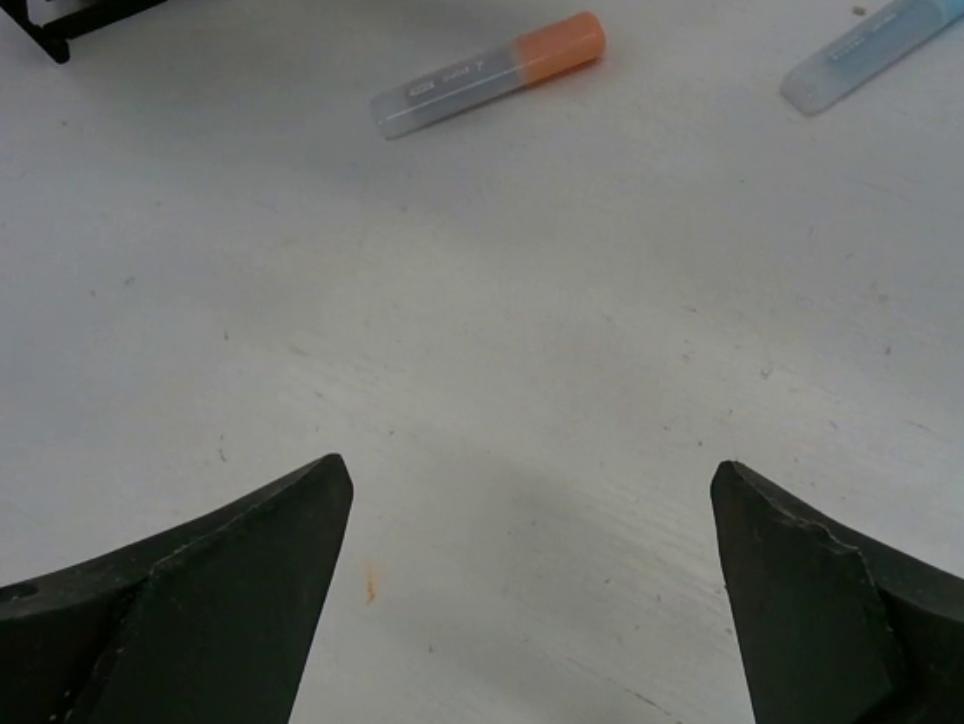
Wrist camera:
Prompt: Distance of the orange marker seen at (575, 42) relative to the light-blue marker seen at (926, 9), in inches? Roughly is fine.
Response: 6

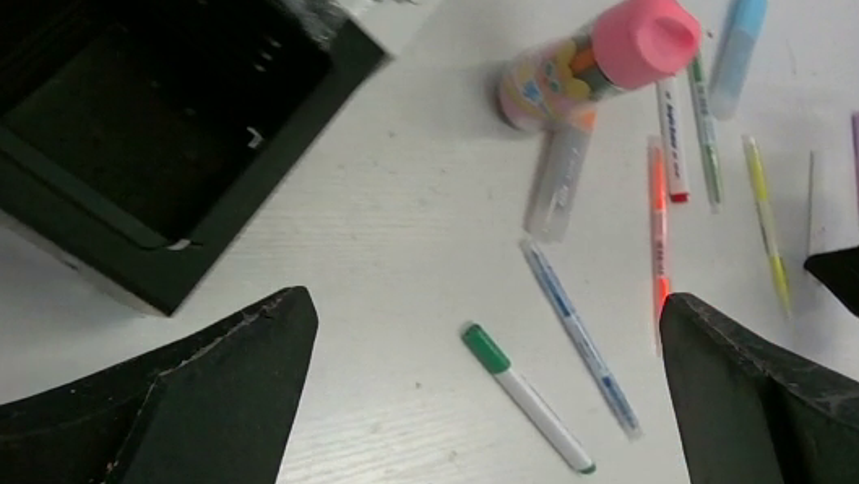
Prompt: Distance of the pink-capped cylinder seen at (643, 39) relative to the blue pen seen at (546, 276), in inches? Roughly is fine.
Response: 6

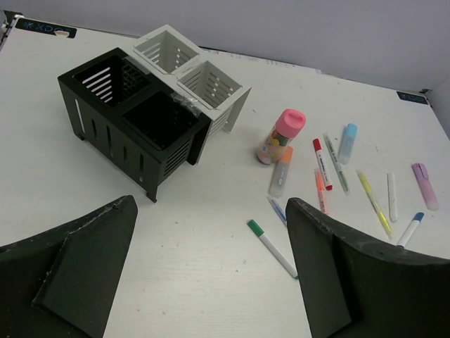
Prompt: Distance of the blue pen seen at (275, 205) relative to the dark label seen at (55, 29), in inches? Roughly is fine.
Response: 23

